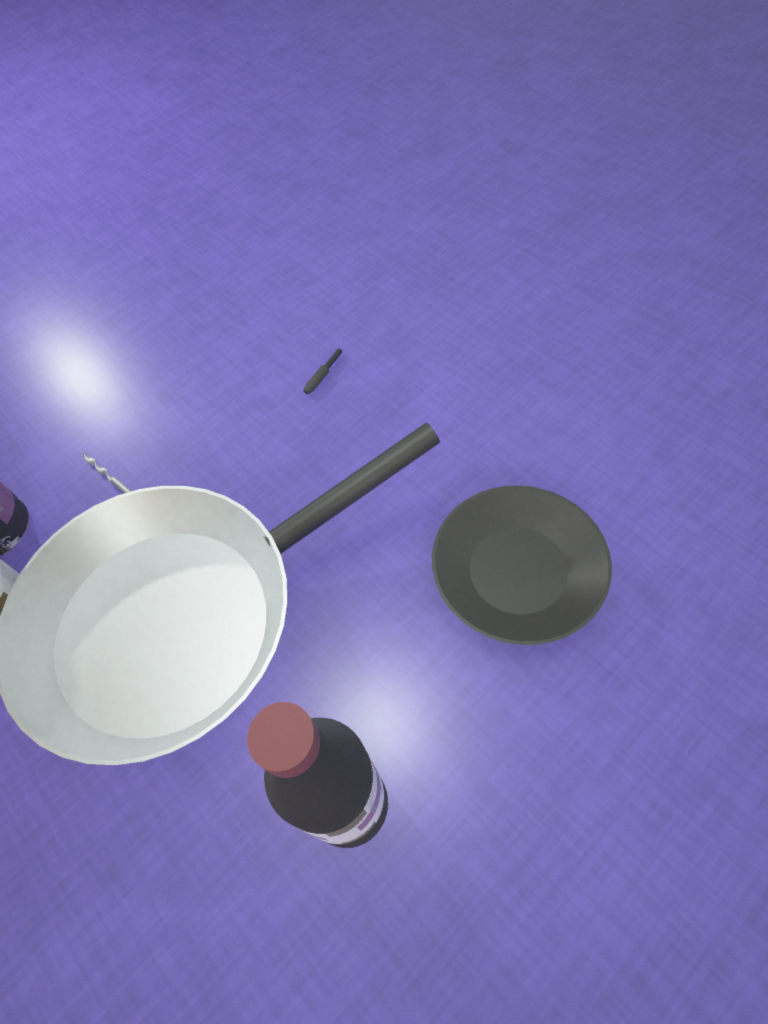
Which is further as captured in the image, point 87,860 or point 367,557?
point 367,557

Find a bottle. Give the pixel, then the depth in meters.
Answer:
(318, 775), 0.320 meters

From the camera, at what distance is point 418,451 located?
0.569 metres

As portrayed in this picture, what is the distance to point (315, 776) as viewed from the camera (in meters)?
0.318

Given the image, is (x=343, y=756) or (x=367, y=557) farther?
(x=367, y=557)

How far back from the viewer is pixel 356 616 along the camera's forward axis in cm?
56.6

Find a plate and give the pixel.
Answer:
(521, 565)

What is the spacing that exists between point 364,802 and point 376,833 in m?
0.120

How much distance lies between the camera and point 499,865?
46.2 centimetres

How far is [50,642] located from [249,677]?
0.610 feet

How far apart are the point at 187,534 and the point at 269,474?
9.7 cm

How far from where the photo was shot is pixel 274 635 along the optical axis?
1.715 ft

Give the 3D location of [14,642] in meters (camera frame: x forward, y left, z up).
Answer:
(0.543, 0.304, -0.107)

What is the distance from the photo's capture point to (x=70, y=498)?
65.5 centimetres

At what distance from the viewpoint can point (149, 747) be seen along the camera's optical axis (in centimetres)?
49.8

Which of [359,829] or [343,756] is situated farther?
[359,829]

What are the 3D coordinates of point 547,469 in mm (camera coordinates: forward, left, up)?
(626, -155, 40)

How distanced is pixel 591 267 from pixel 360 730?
1.887 feet

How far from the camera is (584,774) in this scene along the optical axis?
48.8 cm
